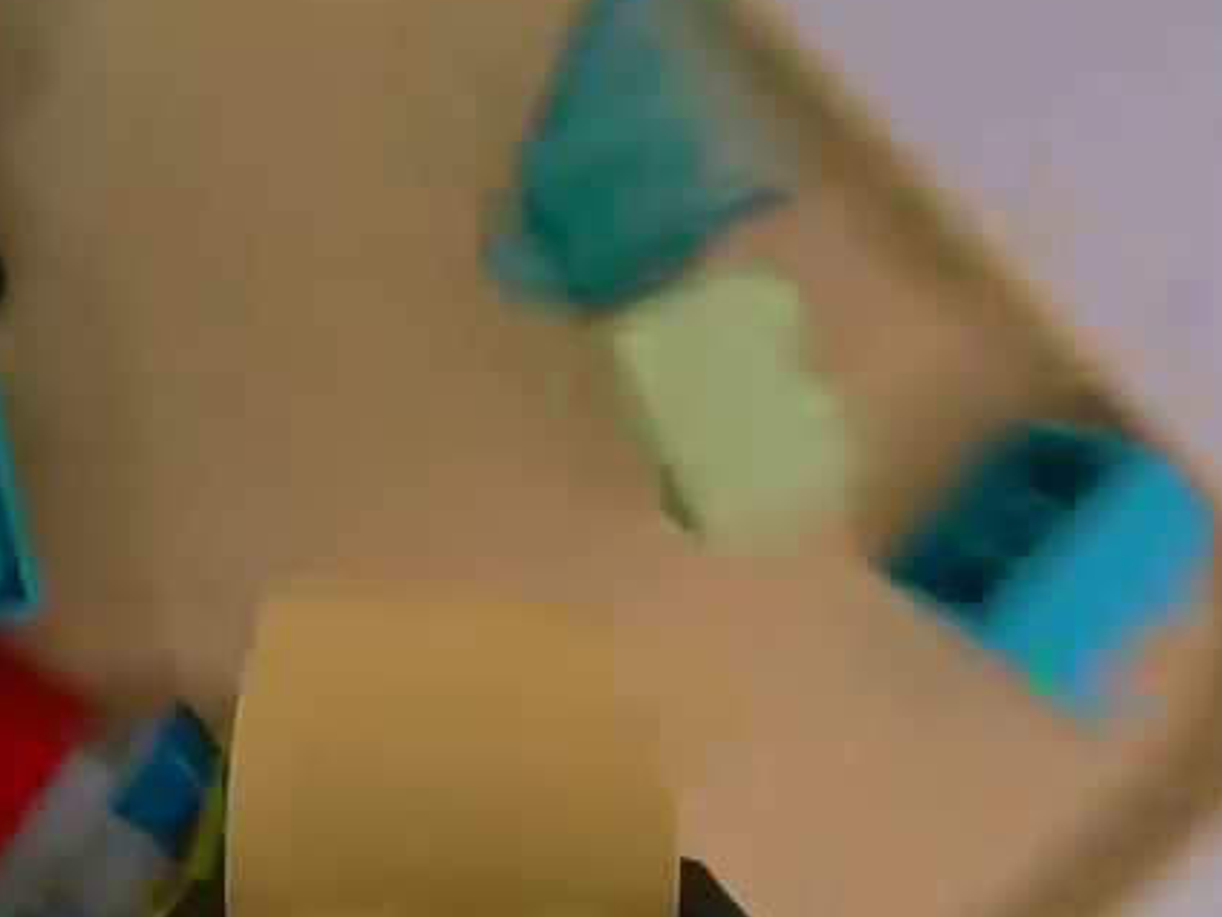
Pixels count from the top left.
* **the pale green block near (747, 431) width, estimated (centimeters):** 2.2
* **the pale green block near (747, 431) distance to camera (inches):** 5.3
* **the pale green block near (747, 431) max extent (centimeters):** 3.3
